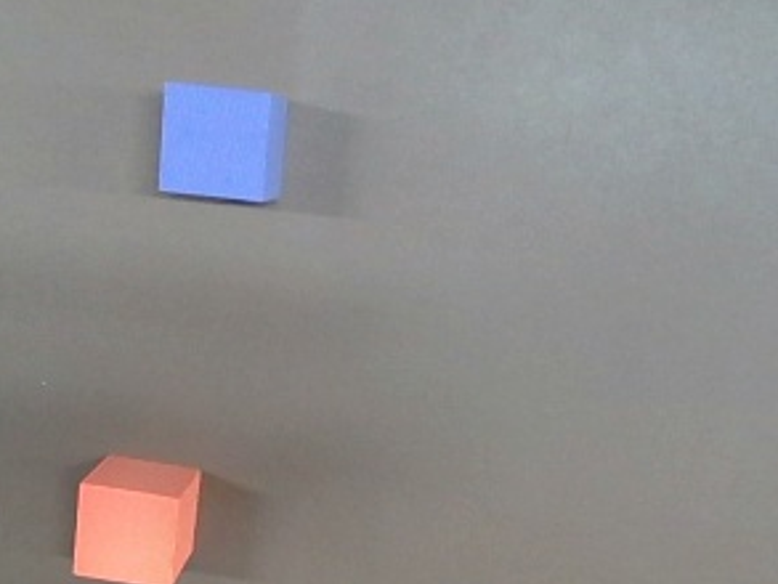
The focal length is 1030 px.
> With a gradient filter shading the lower part of the frame, which of the orange block at (x=139, y=505) or the blue block at (x=221, y=134) receives heavier shading?
The orange block
> Sorting the blue block at (x=221, y=134) and the orange block at (x=139, y=505) by pixel row counted from the top, smallest first, which ends up first in the list: the blue block at (x=221, y=134) or the orange block at (x=139, y=505)?
The blue block
> Which way should a virtual pan shift the view, left or right, so that the blue block at (x=221, y=134) drifts toward the edge?
Right
